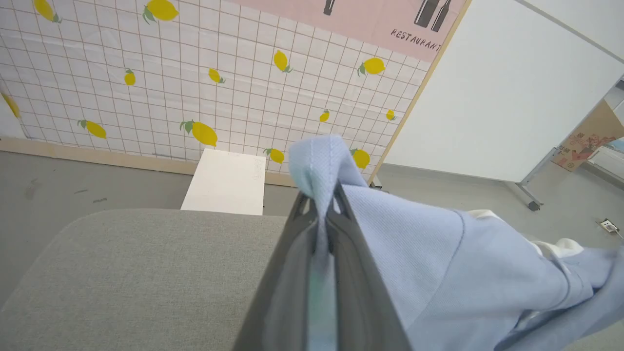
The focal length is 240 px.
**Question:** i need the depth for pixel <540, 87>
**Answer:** The depth at pixel <540, 87> is 0.991 meters.

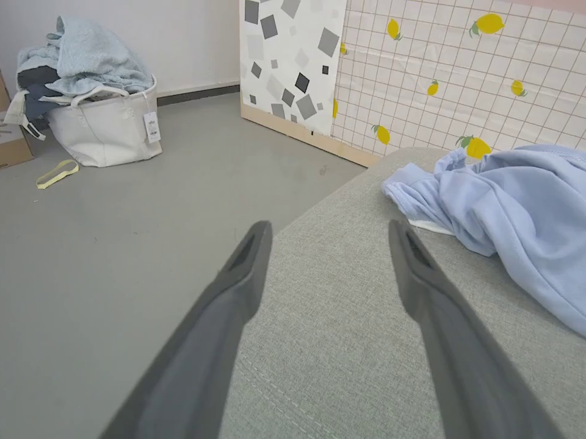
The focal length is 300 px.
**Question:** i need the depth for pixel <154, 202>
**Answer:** The depth at pixel <154, 202> is 0.934 meters.

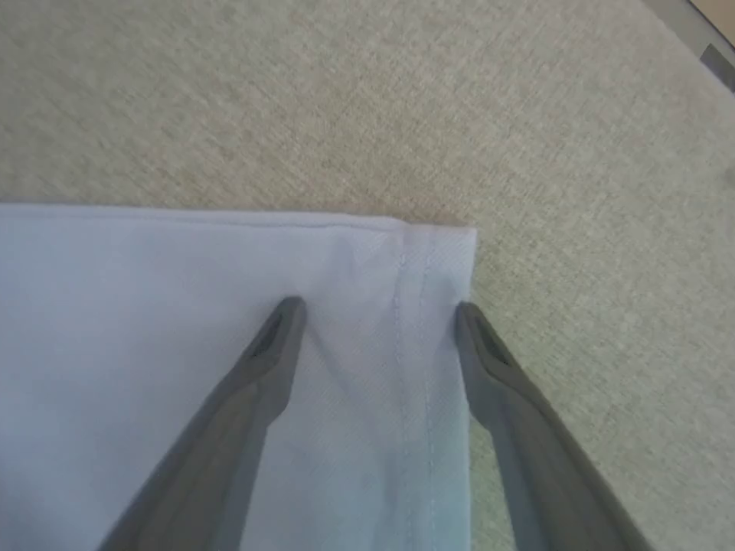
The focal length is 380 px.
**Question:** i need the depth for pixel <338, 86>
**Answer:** The depth at pixel <338, 86> is 0.102 meters.

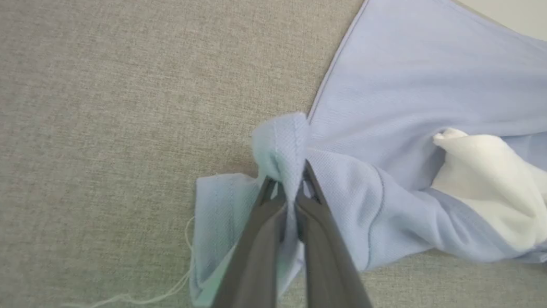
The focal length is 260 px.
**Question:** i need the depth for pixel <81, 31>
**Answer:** The depth at pixel <81, 31> is 0.148 meters.

